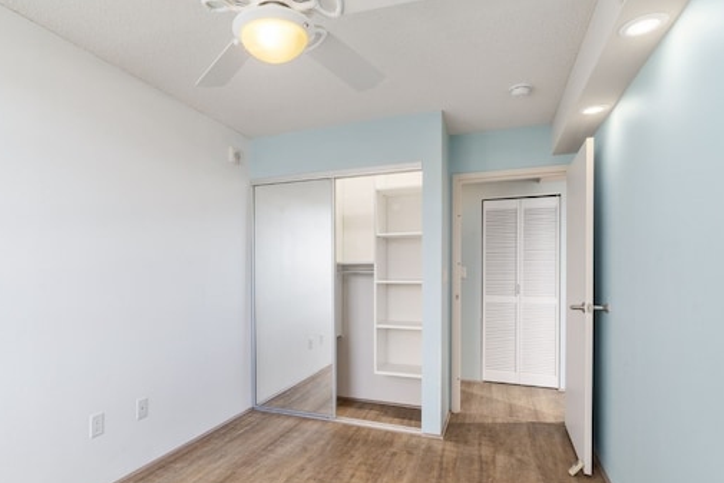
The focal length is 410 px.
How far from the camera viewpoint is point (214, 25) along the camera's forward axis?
1945mm

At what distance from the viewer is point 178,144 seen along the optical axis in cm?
278

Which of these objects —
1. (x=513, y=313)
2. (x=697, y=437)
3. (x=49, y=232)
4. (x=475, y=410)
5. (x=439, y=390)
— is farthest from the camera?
(x=513, y=313)

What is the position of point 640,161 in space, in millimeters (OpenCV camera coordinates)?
(1257, -361, 2019)

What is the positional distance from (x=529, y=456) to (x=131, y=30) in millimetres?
3436

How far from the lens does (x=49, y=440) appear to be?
1842 millimetres

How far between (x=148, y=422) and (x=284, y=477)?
3.03ft

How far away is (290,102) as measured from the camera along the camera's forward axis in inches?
114

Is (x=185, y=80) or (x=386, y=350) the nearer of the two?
(x=185, y=80)

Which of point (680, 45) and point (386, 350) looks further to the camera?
point (386, 350)

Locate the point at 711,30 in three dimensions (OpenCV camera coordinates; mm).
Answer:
(1052, -636, 1379)

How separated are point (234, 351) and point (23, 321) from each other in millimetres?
1710

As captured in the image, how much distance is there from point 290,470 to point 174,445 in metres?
0.84

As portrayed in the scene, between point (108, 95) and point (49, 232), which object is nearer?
point (49, 232)

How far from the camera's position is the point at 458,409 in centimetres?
365

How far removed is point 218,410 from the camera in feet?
10.1

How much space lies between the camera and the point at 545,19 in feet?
6.62

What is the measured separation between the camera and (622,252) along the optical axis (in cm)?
224

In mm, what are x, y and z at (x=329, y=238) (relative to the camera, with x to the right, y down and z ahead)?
(-285, -18, 3386)

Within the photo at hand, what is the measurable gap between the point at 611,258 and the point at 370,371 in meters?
2.23

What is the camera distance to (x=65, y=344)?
1.94 meters

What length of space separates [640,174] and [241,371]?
9.90 feet

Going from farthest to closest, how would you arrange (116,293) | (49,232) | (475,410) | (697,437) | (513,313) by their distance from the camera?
(513,313)
(475,410)
(116,293)
(49,232)
(697,437)
